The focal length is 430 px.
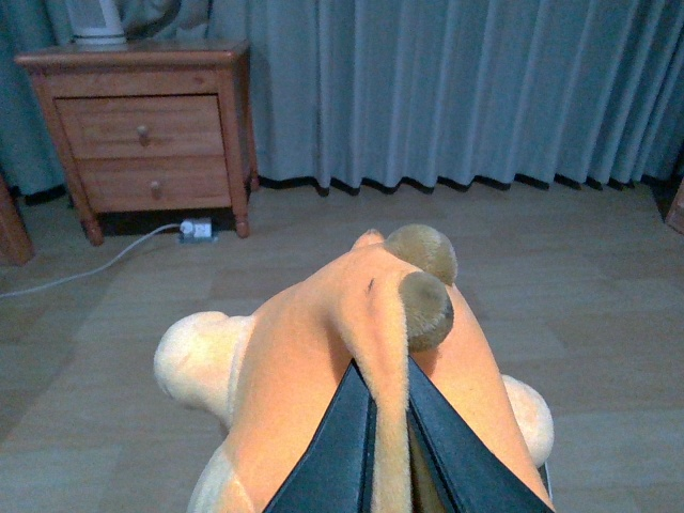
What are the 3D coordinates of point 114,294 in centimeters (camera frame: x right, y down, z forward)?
(-56.5, 8.4, 105.3)

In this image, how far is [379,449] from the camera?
0.073 meters

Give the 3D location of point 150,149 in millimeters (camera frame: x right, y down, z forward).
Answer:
(-497, -290, 1096)

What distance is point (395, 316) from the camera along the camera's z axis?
0.088 metres

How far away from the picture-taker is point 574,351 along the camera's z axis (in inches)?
34.31

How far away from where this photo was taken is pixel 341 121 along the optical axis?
4.593 feet

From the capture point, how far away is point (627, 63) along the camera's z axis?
132.6 cm

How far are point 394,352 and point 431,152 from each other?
1459mm

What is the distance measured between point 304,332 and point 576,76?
1.597 m

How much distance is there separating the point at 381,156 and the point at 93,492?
1.212 meters

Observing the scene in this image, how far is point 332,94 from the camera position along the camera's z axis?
52.99 inches

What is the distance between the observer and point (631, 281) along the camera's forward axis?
106.2cm

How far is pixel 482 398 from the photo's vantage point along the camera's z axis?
0.110m

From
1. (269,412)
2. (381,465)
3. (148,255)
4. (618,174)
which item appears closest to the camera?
(381,465)

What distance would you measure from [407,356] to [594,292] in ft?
3.686

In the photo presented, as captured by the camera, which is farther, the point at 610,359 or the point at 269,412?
the point at 610,359

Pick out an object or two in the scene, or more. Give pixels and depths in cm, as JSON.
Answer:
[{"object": "orange-yellow plush animal", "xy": [310, 363], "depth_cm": 11.5}]

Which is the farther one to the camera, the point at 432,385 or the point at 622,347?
the point at 622,347
